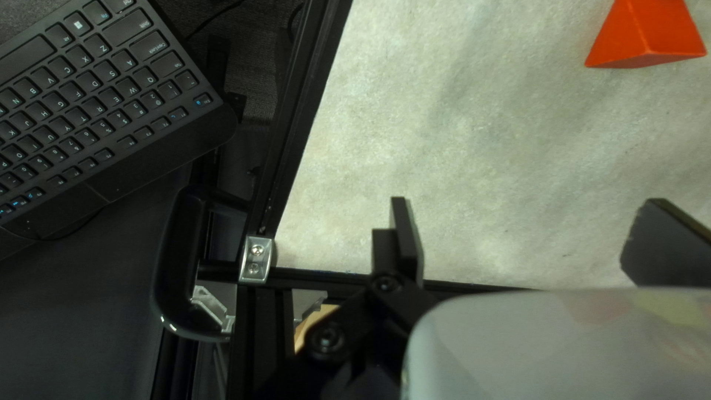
Distance from the surface at (x=352, y=156) to the red block near (x=644, y=33)?
Going straight from the red block near (x=644, y=33) to the surface at (x=352, y=156) covers 168 millimetres.
Which has the lower depth value, the keyboard near (x=97, y=110) or the corner bracket near (x=256, y=259)?
Between the keyboard near (x=97, y=110) and the corner bracket near (x=256, y=259), the lens is nearest to the corner bracket.
I want to know how far the keyboard near (x=97, y=110) is from the surface at (x=292, y=300).
Going straight from the keyboard near (x=97, y=110) to the surface at (x=292, y=300) covers 256 millimetres.
Depth reading at the red block near (x=644, y=33)?
The red block near (x=644, y=33) has a depth from the camera of 202 millimetres.
Could you estimate how far the surface at (x=292, y=300) is from the camera?
Looking through the camera, the surface at (x=292, y=300) is about 286 millimetres away.
does the camera sit more than 90 millimetres from the surface at (x=675, y=249)
yep
